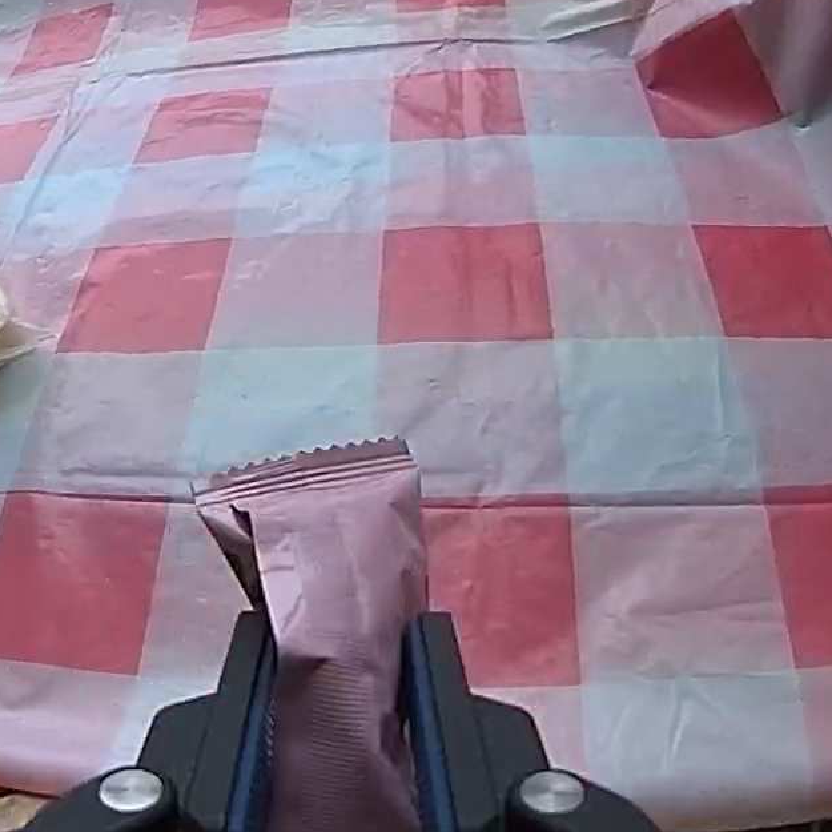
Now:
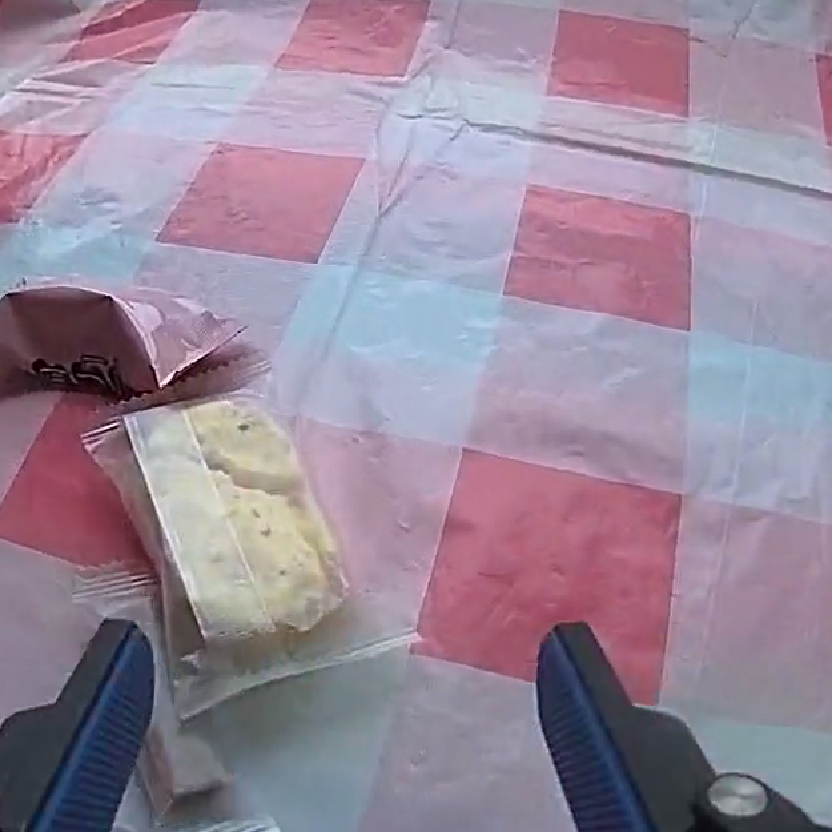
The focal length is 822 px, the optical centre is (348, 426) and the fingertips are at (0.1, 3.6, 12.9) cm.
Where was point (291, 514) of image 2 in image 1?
out of view
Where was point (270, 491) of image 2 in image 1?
out of view
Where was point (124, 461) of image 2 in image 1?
out of view
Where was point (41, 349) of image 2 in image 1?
out of view
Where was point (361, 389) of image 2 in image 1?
[40, 236]
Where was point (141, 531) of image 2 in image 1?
out of view
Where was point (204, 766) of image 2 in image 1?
out of view
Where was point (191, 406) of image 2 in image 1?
out of view
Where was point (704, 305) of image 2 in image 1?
[270, 134]
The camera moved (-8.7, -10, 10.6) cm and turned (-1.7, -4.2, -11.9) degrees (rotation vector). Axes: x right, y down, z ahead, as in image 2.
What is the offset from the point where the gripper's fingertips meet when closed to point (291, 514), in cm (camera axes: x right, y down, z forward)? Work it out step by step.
In image 1: out of view, so can't triangulate
Depth by eye ≈ 17.9 cm
Right of the camera = (x − centre x) × depth ÷ focal length = (291 − 348) × 17.9 ÷ 822 = -1.2 cm
Down from the camera = (y − centre y) × depth ÷ focal length = (514 − 426) × 17.9 ÷ 822 = 1.9 cm
Offset = (right, down, depth) − fingertips = (-1.2, 1.9, 17.9) − (0.1, 3.6, 12.9) = (-1.3, -1.7, 5.0) cm
Is that point where the fingertips would close? no
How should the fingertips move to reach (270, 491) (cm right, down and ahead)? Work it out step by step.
In image 1: out of view, so can't triangulate
Depth by eye ≈ 18.3 cm
Right of the camera = (x − centre x) × depth ÷ focal length = (270 − 348) × 18.3 ÷ 822 = -1.7 cm
Down from the camera = (y − centre y) × depth ÷ focal length = (491 − 426) × 18.3 ÷ 822 = 1.4 cm
Offset = (right, down, depth) − fingertips = (-1.7, 1.4, 18.3) − (0.1, 3.6, 12.9) = (-1.8, -2.2, 5.4) cm
Is that point where the fingertips would close? no
